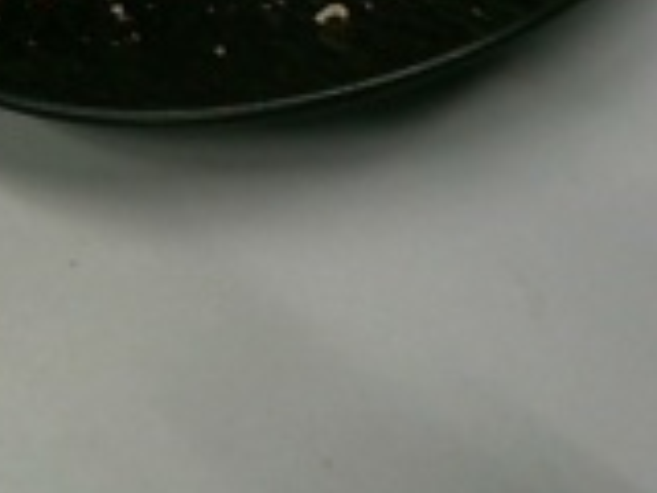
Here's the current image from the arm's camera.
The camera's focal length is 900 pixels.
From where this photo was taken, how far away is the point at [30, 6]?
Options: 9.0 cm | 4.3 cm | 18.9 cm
18.9 cm

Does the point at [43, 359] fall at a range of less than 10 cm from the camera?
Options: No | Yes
No

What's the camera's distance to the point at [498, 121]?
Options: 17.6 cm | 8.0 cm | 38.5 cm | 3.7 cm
17.6 cm

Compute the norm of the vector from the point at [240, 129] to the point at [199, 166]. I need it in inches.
0.5 in

